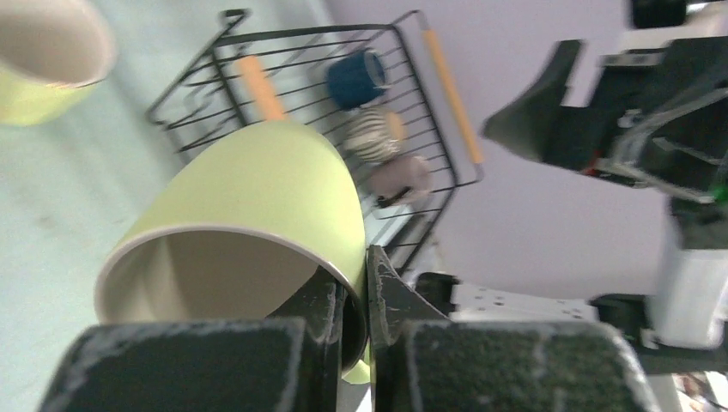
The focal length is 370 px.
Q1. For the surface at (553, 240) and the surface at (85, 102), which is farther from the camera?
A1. The surface at (553, 240)

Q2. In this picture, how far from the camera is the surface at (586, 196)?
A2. 71.4 centimetres

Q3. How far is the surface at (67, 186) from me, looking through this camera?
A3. 32.6 centimetres

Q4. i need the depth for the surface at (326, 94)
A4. 67.4 centimetres

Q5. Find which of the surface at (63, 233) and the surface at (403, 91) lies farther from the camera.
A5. The surface at (403, 91)

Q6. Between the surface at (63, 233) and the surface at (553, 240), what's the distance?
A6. 80.8 centimetres

